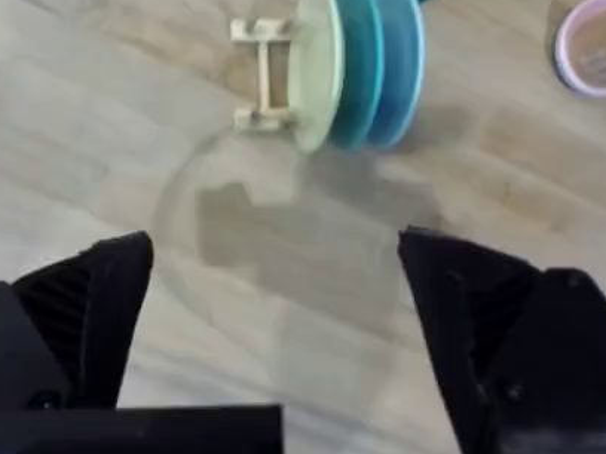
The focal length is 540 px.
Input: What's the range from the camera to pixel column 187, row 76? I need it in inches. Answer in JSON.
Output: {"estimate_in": 16.3}
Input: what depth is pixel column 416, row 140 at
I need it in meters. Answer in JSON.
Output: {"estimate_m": 0.450}
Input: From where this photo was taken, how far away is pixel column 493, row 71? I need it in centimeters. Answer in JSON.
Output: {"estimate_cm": 45.0}
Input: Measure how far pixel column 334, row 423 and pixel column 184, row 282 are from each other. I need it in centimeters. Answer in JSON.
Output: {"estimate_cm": 18.1}
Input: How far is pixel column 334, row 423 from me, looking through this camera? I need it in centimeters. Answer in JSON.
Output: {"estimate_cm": 48.4}
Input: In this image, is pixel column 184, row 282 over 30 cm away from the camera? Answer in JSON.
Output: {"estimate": true}
